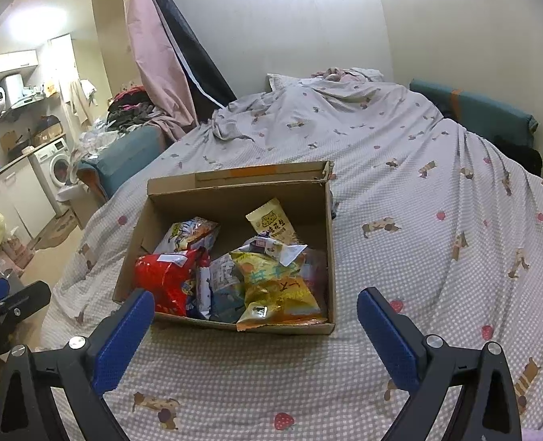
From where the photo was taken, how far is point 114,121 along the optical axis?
842 millimetres

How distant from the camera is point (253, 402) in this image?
22.1 cm

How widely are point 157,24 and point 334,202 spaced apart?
1.33 m

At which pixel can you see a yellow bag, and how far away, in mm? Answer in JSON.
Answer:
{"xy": [277, 289], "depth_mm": 235}

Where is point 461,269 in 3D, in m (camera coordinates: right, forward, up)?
(0.287, 0.285, -0.073)

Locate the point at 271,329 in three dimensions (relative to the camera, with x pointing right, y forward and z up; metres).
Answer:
(0.002, 0.247, -0.117)

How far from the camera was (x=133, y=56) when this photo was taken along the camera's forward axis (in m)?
0.81

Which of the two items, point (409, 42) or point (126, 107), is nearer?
point (126, 107)

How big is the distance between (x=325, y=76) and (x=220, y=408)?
1.58 m

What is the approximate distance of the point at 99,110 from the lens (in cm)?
236.5

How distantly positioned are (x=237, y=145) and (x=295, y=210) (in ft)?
2.02

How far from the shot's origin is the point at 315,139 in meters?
0.84

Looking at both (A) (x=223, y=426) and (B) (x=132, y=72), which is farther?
(B) (x=132, y=72)

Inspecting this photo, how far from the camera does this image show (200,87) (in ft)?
4.02

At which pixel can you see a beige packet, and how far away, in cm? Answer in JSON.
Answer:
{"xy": [271, 221], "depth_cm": 32.8}

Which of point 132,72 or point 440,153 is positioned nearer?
point 440,153

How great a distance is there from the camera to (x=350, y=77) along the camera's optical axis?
1.26 m

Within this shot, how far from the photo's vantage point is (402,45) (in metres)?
1.20

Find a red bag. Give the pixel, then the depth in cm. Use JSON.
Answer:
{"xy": [165, 277], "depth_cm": 26.8}

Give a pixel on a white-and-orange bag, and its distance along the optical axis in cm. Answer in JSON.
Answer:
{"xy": [189, 233], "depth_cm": 35.6}

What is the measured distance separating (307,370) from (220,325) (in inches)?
4.48

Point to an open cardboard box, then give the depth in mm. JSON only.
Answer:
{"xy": [240, 194], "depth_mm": 346}
